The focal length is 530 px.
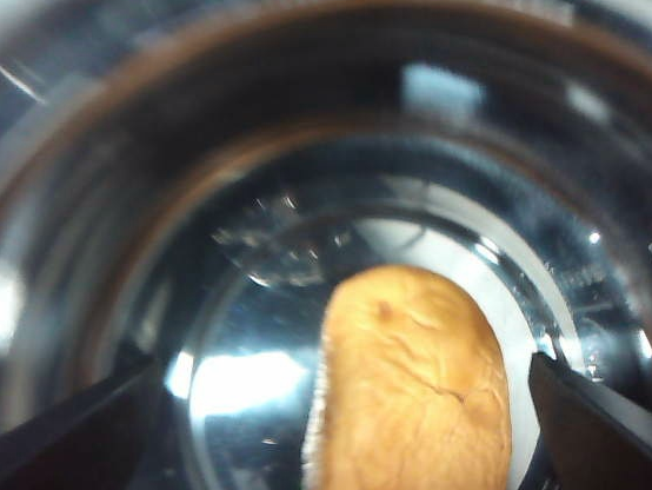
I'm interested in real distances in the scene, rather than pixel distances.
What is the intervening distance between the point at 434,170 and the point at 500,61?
45 millimetres

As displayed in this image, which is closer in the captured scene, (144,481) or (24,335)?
(24,335)

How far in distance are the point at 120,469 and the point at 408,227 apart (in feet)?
0.399

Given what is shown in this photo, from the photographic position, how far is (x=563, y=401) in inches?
4.10

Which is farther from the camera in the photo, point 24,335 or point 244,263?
point 244,263

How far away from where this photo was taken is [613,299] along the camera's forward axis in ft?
0.516

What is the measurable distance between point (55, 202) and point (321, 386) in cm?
8.3

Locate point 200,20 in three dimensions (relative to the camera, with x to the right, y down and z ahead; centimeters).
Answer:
(-3.1, -5.6, 13.4)

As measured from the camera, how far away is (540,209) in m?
0.167

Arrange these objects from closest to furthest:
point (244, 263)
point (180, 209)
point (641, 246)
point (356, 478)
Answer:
point (356, 478) < point (641, 246) < point (180, 209) < point (244, 263)

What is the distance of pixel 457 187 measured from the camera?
18.0 cm

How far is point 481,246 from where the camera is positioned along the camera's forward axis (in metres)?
0.187

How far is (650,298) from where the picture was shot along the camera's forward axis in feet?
0.478

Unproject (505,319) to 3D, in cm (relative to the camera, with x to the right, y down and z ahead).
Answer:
(6.3, 2.6, 18.5)

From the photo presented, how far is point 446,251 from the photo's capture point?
190 mm

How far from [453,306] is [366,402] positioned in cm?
3.5

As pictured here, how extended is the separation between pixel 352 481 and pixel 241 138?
0.100 m

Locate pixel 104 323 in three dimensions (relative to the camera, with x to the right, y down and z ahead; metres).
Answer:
(-0.065, 0.023, 0.160)

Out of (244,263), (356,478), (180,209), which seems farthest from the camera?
(244,263)

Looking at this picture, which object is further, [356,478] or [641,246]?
[641,246]

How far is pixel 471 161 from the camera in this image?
17.1cm

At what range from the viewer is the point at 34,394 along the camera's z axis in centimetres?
14.3

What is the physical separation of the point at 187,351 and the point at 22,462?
0.339 feet
